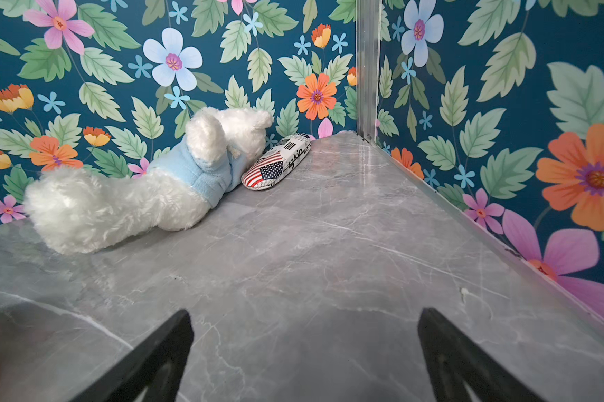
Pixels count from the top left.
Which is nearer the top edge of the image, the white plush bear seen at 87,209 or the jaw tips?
The white plush bear seen at 87,209.
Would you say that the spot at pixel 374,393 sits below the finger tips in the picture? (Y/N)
Y.
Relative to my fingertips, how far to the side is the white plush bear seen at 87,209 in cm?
Left by 17.9 cm.
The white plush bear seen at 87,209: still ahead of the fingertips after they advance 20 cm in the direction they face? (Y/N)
N.
